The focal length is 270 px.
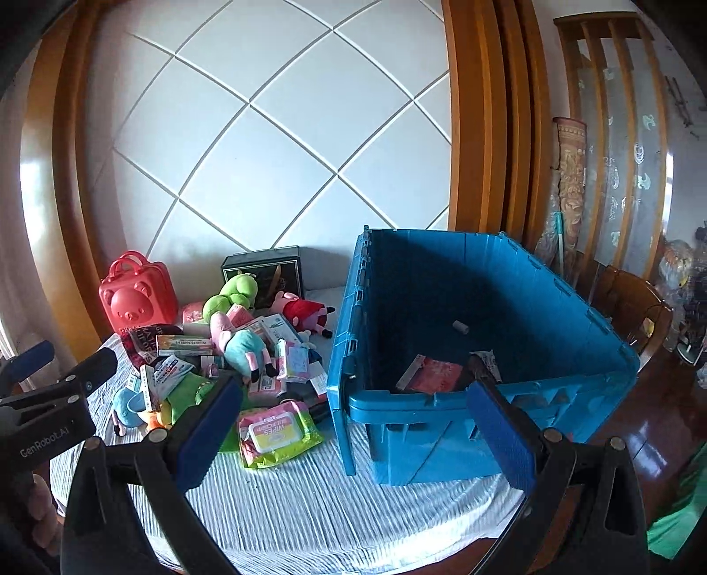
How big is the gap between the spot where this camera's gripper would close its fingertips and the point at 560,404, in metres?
0.259

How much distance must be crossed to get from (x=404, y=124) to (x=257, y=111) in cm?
53.1

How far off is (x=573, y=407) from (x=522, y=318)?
13.14 inches

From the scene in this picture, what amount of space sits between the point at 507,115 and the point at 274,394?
3.995ft

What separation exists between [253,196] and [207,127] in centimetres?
32.5

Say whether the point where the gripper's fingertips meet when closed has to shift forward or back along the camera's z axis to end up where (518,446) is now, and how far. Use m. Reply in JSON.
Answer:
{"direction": "back", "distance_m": 0.063}

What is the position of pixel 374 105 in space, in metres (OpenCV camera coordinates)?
(0.076, -0.691, 0.790)

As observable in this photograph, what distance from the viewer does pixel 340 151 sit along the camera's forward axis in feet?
2.798

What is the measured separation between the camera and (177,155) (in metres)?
0.718

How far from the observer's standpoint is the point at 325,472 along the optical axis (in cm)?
42.3

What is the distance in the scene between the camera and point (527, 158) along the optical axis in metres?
0.825

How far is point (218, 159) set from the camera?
0.770 m

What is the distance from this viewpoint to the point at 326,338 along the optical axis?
781 millimetres

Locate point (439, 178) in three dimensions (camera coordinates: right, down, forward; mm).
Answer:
(339, -479, 966)

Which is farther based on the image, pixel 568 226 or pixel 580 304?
pixel 568 226

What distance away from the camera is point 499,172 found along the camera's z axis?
839 mm

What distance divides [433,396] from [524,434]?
17.0cm

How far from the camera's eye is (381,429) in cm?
27.2

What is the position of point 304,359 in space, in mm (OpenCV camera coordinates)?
(-111, 134, 596)

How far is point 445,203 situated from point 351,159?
1.385 feet

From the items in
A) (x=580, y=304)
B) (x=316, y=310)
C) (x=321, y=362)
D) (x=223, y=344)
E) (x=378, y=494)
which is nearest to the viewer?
(x=580, y=304)

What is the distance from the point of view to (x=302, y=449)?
450 millimetres

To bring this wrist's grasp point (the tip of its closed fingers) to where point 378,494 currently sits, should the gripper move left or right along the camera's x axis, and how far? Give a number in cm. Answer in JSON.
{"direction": "right", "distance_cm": 4.3}

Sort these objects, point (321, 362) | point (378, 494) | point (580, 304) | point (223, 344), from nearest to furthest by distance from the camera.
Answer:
1. point (580, 304)
2. point (378, 494)
3. point (223, 344)
4. point (321, 362)

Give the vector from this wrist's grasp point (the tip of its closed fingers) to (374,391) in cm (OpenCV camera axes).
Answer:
(1.8, 4.6, 10.6)

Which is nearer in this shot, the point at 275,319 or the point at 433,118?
the point at 275,319

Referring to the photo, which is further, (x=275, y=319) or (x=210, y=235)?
(x=210, y=235)
